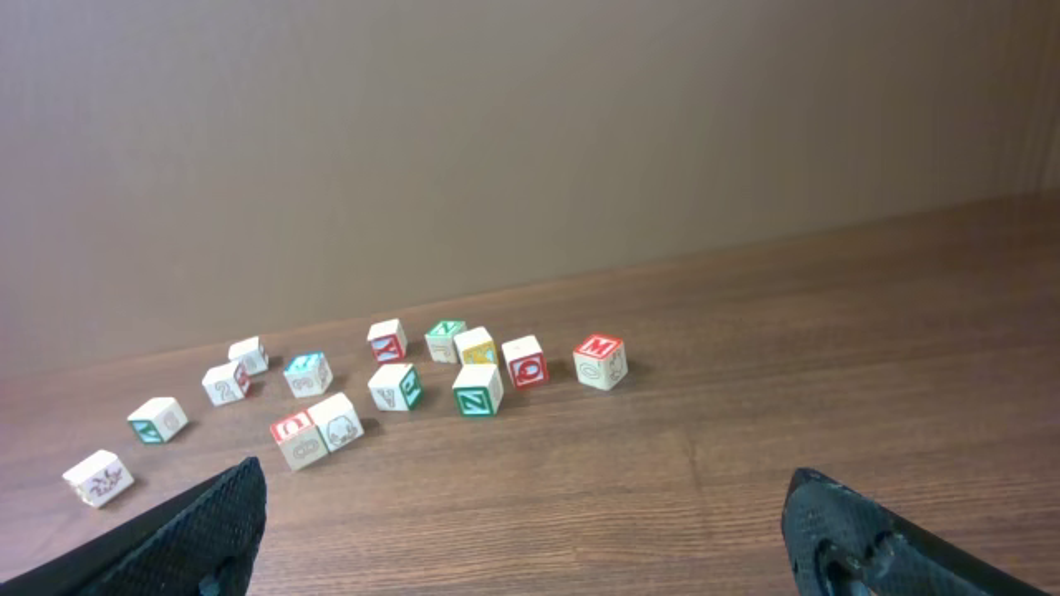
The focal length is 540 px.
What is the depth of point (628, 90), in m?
0.549
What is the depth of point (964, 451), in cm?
30.4
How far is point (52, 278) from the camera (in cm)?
65.8
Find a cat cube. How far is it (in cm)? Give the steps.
Position in the image: (96, 479)
Edges: (84, 460), (112, 497)
Apparent size = sqrt((112 - 84)^2 + (497 - 460)^2) = 46 px
Real size: about 3.8 cm
Depth = focal length * real size / apparent size = 540 * 3.8 / 46 = 44.6 cm
